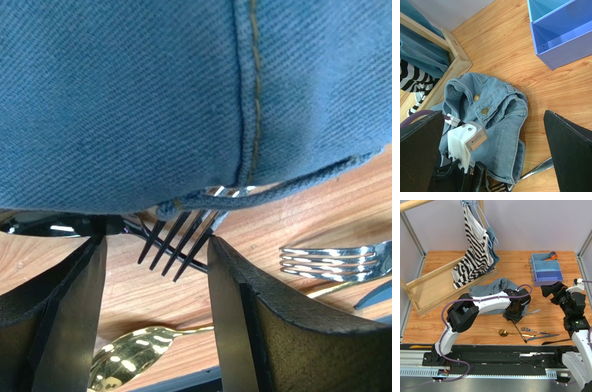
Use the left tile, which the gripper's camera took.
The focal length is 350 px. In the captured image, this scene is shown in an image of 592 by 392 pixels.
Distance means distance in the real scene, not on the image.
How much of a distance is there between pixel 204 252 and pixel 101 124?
0.341 feet

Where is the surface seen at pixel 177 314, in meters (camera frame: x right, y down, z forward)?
(-0.010, 0.065, 0.192)

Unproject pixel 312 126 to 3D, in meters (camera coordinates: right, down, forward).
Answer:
(0.023, -0.014, 0.072)

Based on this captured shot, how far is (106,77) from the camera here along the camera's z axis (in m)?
0.067

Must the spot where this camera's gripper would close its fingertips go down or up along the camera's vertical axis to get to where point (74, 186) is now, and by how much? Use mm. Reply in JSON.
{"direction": "up", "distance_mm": 22}

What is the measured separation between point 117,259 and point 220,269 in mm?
62

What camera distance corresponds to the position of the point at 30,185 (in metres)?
0.074

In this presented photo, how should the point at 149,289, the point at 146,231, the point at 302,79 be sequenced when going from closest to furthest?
the point at 302,79 < the point at 146,231 < the point at 149,289

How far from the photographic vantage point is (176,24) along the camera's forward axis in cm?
5.9

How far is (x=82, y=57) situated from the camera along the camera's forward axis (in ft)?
0.217

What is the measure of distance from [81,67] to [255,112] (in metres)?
0.034

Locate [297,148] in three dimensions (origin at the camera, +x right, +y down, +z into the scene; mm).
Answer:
(21, -10, 75)

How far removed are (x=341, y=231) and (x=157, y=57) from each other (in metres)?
0.135

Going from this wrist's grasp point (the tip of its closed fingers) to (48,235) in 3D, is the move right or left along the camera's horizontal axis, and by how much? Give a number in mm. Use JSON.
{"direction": "left", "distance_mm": 42}

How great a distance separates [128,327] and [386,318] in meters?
0.159

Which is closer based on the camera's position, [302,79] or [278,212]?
[302,79]

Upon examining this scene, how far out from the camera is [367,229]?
6.73 inches

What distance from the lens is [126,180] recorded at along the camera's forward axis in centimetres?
7.4

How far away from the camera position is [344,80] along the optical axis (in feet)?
0.224

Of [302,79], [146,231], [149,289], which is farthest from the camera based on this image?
[149,289]

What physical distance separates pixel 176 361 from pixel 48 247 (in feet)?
0.415

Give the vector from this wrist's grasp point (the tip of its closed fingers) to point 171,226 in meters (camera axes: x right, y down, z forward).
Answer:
(0.006, -0.007, 0.001)

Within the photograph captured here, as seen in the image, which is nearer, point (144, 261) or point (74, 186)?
point (74, 186)

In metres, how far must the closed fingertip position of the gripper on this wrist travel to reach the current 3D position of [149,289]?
0.038

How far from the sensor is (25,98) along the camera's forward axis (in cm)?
7.1

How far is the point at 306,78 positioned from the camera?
0.064 meters
